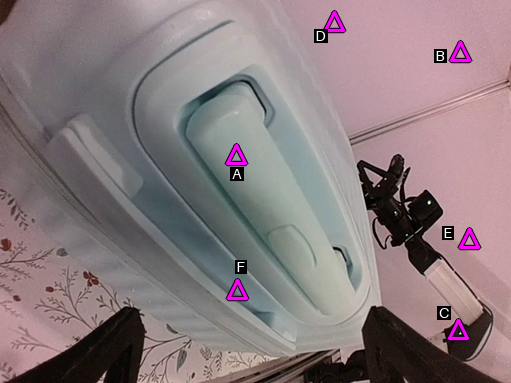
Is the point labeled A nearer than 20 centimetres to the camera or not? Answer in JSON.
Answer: {"estimate": true}
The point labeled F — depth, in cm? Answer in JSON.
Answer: {"estimate_cm": 17.6}
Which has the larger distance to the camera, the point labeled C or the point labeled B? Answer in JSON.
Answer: {"estimate": "point labeled B"}
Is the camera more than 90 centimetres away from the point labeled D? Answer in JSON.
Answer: {"estimate": false}
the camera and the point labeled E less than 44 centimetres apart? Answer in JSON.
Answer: {"estimate": false}
